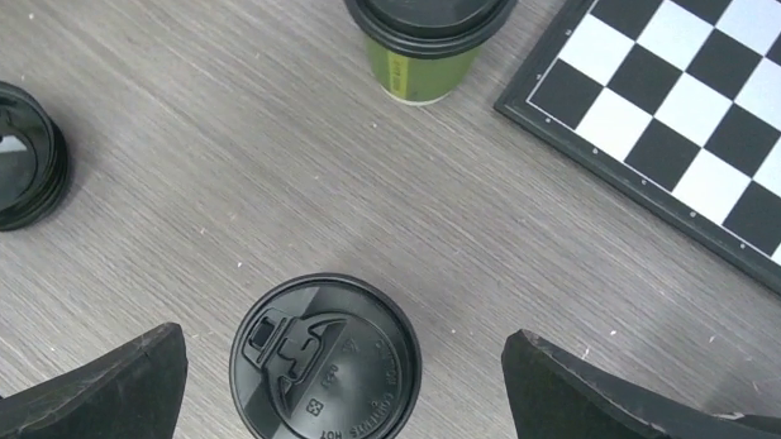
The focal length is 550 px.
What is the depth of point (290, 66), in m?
0.38
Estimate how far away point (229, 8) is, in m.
0.39
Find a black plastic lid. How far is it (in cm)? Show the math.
Location: (429, 9)
Endpoints: (349, 11), (510, 11)
Span in the image = 510 − 349 = 161 px
Physical span ≈ 7.8 cm
Distance = focal length × physical span / span in the image = 550 × 7.8 / 161 = 26.6 cm
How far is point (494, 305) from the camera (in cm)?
36.0
